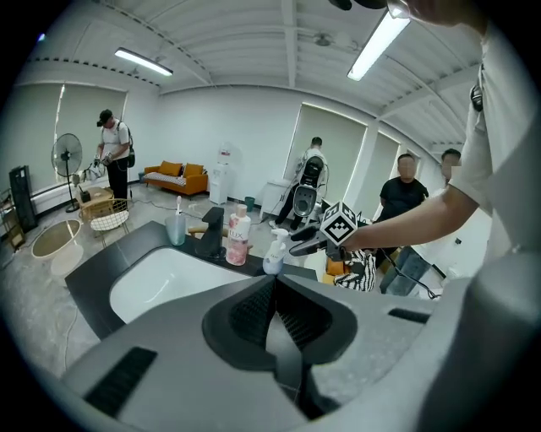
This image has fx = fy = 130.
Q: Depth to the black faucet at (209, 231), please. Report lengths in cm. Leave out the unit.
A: 37
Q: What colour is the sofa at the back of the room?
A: Orange.
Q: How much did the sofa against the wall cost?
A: Can't tell from the photo.
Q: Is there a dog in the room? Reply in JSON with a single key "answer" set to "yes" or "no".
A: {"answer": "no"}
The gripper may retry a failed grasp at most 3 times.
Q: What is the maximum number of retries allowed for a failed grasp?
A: 3 retries.
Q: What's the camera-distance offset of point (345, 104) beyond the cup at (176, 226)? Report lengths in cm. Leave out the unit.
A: 163
